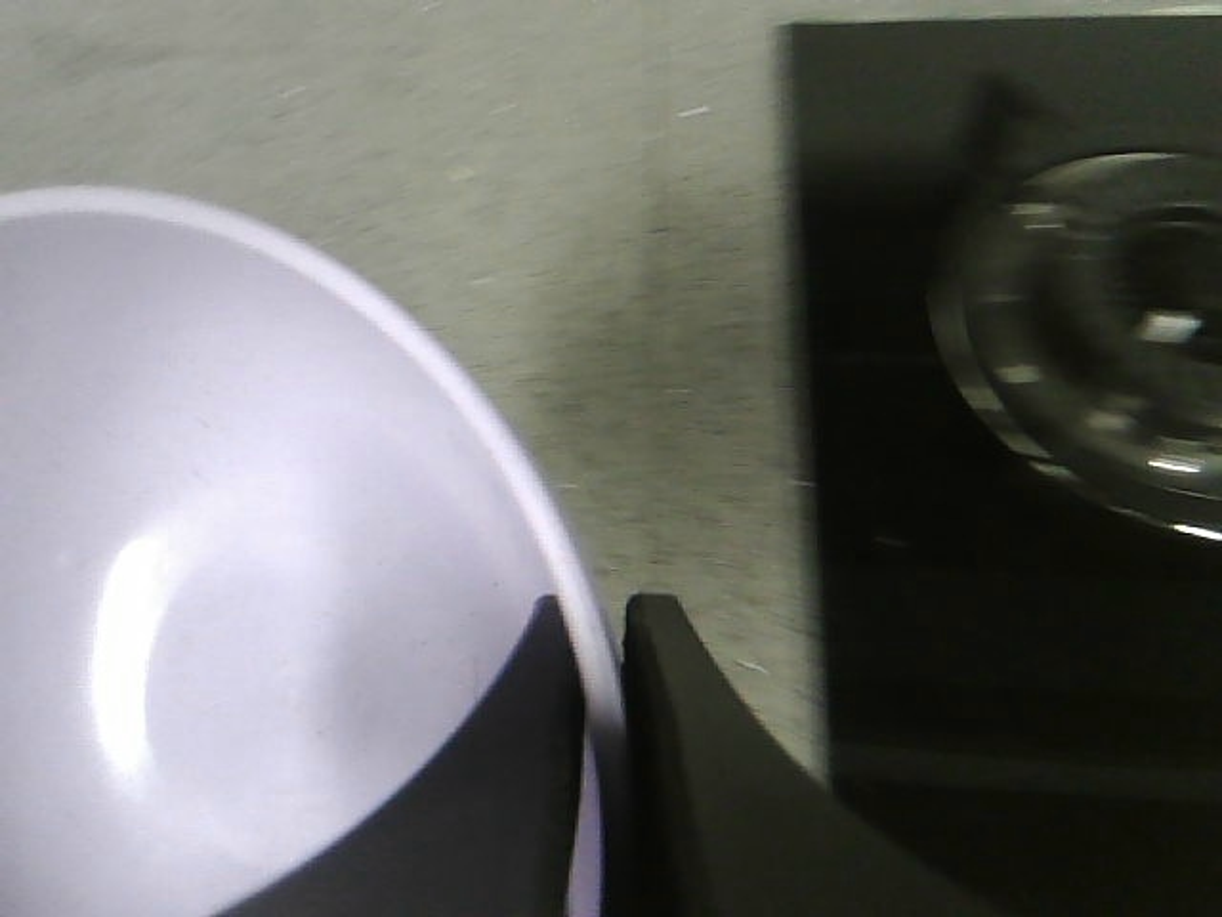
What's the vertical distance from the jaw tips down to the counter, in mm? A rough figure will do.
226 mm
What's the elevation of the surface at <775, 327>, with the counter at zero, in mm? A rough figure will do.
0 mm
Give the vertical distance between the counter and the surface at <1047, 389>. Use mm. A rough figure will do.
17 mm
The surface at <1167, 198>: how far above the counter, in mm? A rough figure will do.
35 mm
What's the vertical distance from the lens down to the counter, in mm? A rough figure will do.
348 mm
